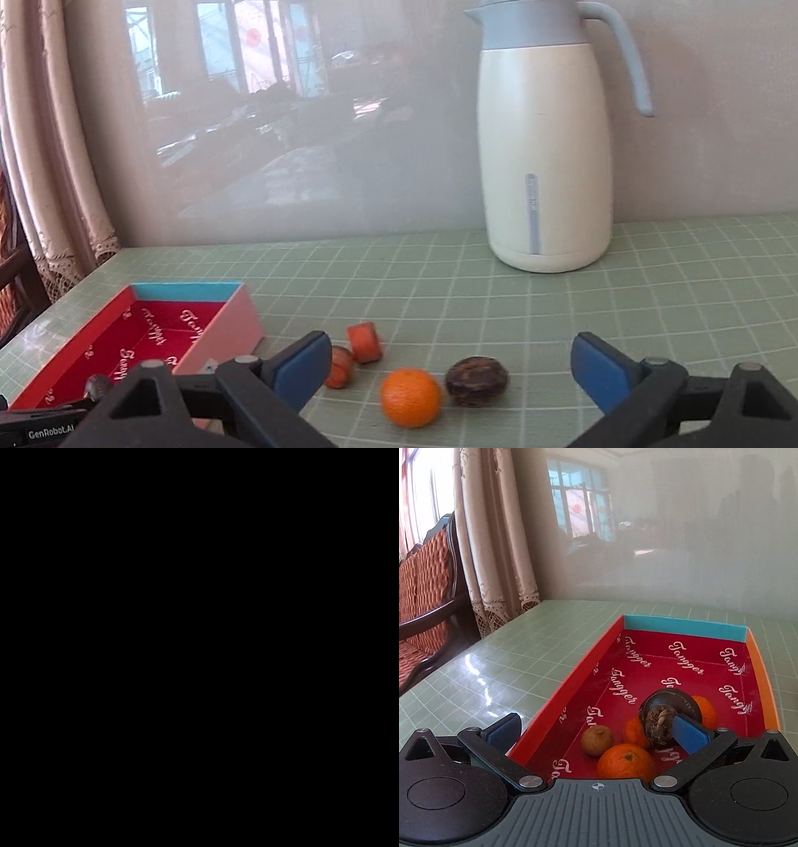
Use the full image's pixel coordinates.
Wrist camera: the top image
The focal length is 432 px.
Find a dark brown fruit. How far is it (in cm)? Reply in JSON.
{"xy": [478, 381], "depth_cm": 25.8}
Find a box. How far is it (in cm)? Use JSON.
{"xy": [226, 324], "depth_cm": 31.1}
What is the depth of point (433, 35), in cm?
45.4
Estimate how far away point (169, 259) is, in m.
0.565
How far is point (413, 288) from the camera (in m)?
0.417
